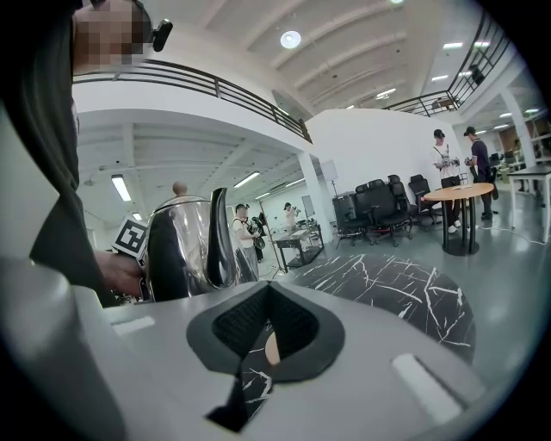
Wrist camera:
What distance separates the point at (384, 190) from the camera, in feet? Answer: 6.8
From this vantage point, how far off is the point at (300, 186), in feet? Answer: 19.4
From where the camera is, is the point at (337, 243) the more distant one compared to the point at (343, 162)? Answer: No.
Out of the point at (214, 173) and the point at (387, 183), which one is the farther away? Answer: point at (214, 173)
